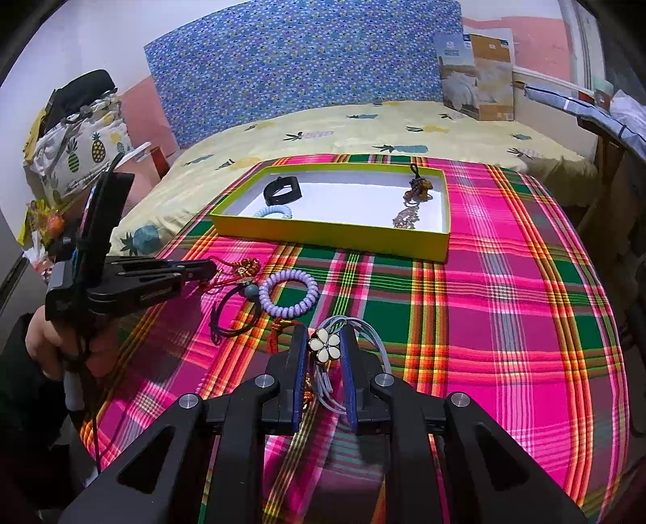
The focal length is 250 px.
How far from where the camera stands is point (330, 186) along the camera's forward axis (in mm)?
354

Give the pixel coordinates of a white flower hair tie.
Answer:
(324, 344)

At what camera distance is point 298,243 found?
269 mm

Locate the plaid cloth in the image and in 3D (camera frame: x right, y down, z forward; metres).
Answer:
[505, 302], at (0.158, 0.028, 0.169)

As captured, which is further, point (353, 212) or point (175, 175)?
point (175, 175)

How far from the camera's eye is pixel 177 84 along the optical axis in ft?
3.17

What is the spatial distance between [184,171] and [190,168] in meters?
0.03

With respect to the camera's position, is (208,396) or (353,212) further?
(353,212)

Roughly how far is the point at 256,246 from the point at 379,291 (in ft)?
0.49

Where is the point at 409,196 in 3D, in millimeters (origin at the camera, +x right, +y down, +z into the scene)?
(110, -92, 287)

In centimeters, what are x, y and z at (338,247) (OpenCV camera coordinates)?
(1.7, -2.3, 24.8)

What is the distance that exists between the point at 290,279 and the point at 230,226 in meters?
0.12

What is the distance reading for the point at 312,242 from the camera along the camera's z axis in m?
0.26

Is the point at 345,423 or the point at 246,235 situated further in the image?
the point at 246,235

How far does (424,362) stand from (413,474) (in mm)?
128

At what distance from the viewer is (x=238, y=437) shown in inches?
1.93

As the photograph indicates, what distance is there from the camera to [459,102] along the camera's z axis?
40.63 inches

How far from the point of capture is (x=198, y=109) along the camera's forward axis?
1.12 metres

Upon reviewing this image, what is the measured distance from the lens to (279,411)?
2.50 inches
